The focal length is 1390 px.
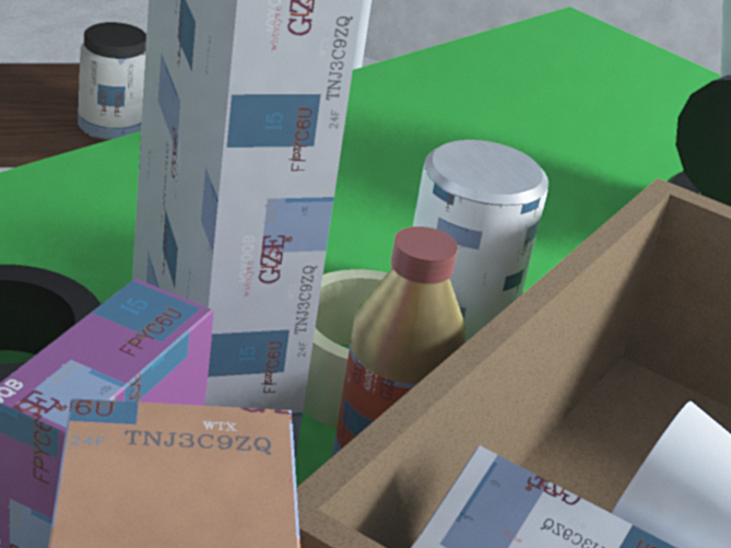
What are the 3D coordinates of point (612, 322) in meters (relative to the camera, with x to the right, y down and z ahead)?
(0.143, 0.028, 0.804)

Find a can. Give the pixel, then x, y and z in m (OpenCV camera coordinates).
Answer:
(483,221), at (0.068, -0.030, 0.795)

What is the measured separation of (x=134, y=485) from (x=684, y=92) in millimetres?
911

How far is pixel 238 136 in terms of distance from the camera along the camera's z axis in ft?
1.873

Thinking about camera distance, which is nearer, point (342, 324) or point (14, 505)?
point (14, 505)

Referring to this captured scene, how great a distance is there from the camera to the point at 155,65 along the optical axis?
71.9 centimetres

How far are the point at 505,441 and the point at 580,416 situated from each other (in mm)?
102

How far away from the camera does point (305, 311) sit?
0.632 metres

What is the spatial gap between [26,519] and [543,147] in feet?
2.217

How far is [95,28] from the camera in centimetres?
159.1

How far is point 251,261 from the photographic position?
1.995ft

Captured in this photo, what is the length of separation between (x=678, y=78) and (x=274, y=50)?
77.5 cm

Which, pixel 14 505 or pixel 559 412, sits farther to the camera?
pixel 559 412

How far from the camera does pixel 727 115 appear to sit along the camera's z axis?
922 mm

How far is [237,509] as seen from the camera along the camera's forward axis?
418mm

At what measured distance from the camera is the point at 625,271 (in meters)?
0.784

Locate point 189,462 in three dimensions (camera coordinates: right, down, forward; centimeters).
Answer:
(-5.5, 5.9, 43.3)
